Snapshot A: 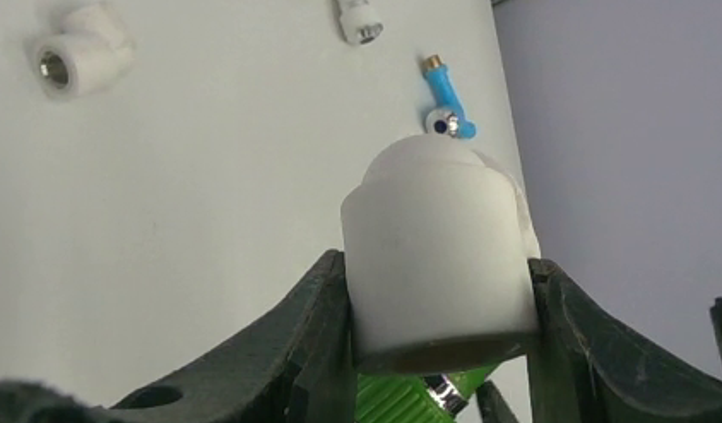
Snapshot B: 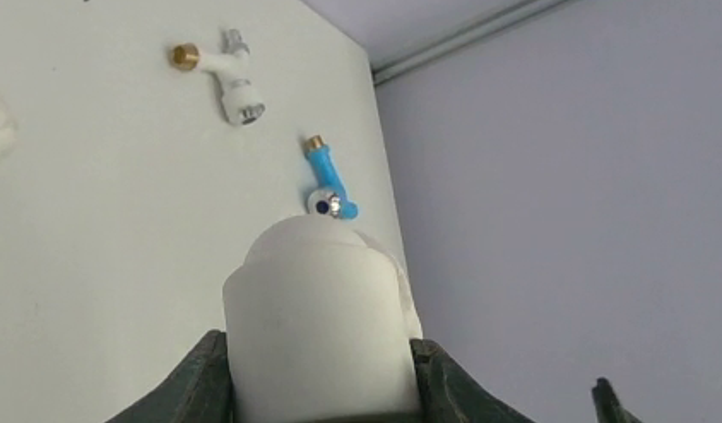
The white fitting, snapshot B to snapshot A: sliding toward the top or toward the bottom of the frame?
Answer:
toward the top
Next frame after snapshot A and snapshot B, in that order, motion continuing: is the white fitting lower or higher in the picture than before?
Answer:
lower
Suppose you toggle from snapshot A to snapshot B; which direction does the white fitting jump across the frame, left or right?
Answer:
left
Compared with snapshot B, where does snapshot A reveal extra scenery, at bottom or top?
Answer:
bottom
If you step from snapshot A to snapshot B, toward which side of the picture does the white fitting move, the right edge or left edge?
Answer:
left edge
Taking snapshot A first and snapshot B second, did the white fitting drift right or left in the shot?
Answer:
left
